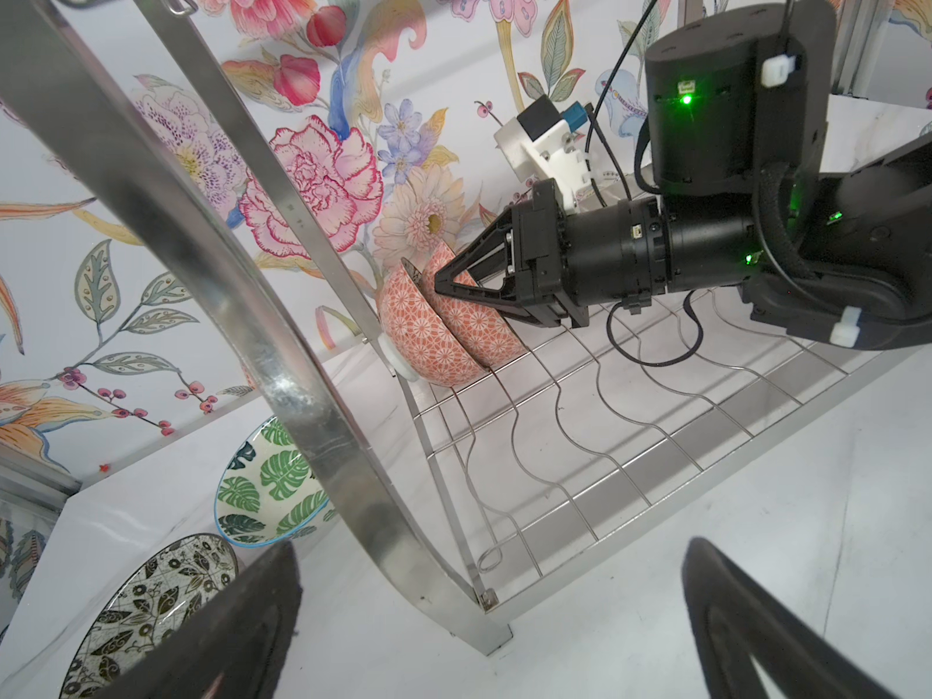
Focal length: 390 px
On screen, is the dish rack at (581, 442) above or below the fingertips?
above
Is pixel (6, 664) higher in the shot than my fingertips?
no
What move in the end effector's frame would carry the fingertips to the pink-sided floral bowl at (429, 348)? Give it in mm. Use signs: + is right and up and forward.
[-46, -46, 192]
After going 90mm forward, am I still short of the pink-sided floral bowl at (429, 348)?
yes
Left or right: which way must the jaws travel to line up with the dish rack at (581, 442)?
right
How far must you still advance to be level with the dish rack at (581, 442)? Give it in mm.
184
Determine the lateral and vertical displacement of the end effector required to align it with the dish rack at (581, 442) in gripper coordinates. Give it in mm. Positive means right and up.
[71, -123]
